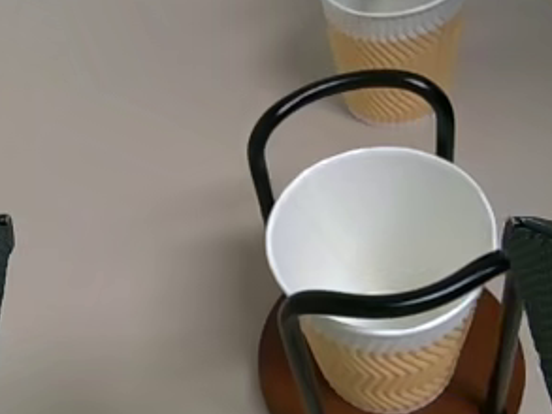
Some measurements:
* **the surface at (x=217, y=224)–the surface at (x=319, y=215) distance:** 111 mm
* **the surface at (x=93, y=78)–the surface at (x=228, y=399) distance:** 226 mm
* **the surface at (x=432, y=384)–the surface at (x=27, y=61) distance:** 330 mm
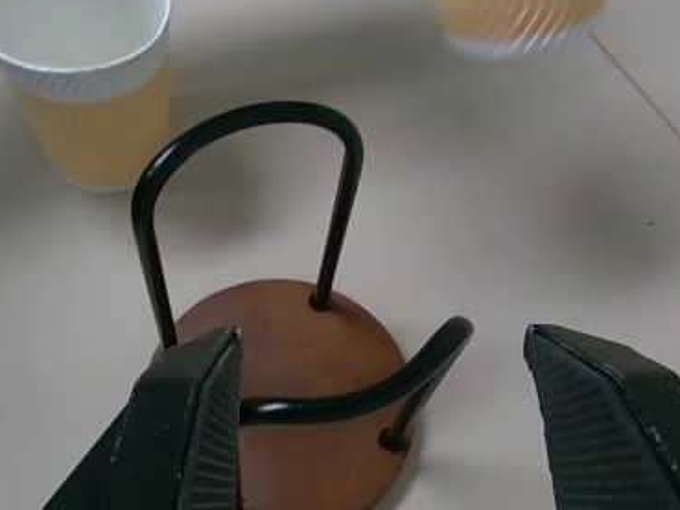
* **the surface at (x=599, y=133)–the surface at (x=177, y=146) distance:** 260 mm
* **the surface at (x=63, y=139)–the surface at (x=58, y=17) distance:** 52 mm
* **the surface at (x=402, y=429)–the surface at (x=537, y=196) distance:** 147 mm
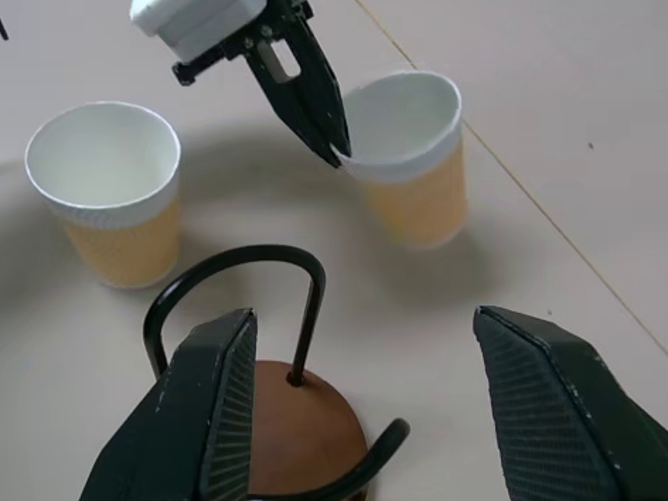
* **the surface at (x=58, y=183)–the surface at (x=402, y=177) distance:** 177 mm
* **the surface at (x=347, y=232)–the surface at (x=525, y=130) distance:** 185 mm
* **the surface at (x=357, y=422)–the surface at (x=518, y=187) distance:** 219 mm
